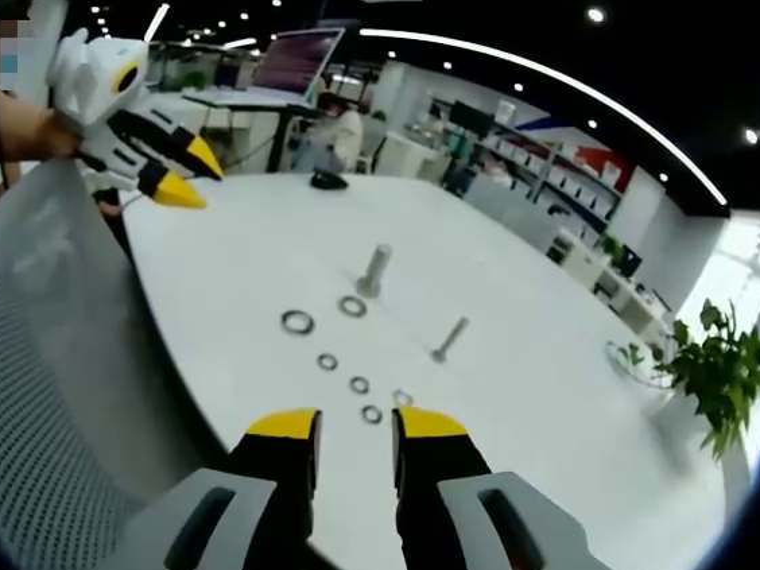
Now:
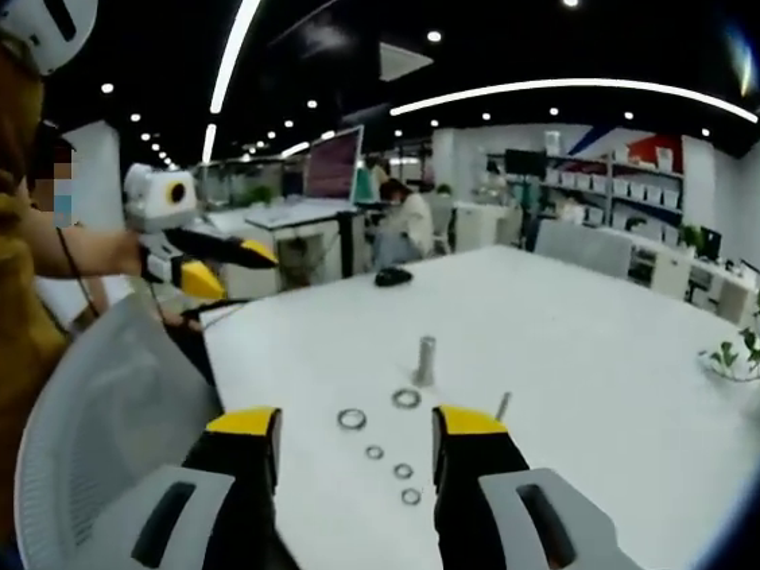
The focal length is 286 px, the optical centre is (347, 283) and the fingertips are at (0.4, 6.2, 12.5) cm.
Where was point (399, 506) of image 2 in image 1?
[359, 424]
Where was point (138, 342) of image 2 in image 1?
[60, 216]
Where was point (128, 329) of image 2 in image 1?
[50, 198]
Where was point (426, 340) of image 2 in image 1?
[383, 249]
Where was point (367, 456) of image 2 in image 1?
[319, 365]
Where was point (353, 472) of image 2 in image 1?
[306, 382]
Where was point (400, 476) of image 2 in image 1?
[357, 390]
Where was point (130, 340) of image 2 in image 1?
[51, 207]
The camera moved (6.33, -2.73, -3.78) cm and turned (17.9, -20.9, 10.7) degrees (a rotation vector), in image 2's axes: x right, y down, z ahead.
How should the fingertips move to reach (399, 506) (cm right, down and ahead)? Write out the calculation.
Match in image 1: (359, 424)
Lens distortion: large, but it has little effect on this depth
Corrected for the turn = (359, 424) rotated by (-17.9, 20.9, -10.7) degrees = (539, 572)
Shift in x = 539 − 399 = 140 px
Pixels from centre = 539 − 347 = 192 px
Depth = (focal length × move right − pixels from centre × move ahead) / shift = (286 × 6.33 − 192 × (-3.78)) / 140 = (1810.38 − (-725.76)) / 140 = 2536.14 / 140 = 18.1 cm
Right of the camera ≈ 4.3 cm
Down from the camera ≈ 18.5 cm
Offset = (right, down, depth) − fingertips = (4.3, 18.5, 18.1) − (0.4, 6.2, 12.5) = (3.9, 12.3, 5.6) cm
Between the fingers? no
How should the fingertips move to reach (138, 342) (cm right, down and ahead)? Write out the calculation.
Match in image 1: (60, 216)
Lens distortion: too large to triangulate
Depth ≈ 23.4 cm
Right of the camera ≈ -21.8 cm
Down from the camera ≈ 6.2 cm
Offset = (right, down, depth) − fingertips = (-21.8, 6.2, 23.4) − (0.4, 6.2, 12.5) = (-22.2, 0.0, 10.9) cm
Between the fingers? no
